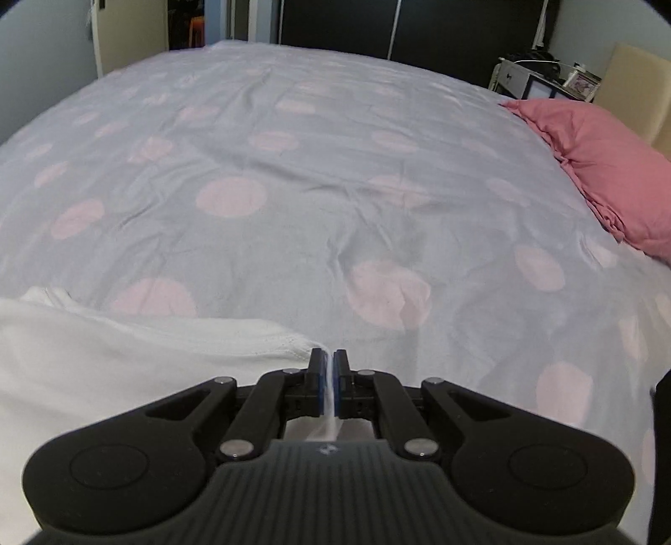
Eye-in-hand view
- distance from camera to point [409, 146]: 39 centimetres
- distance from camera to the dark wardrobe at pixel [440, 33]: 115 centimetres
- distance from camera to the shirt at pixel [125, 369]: 14 centimetres
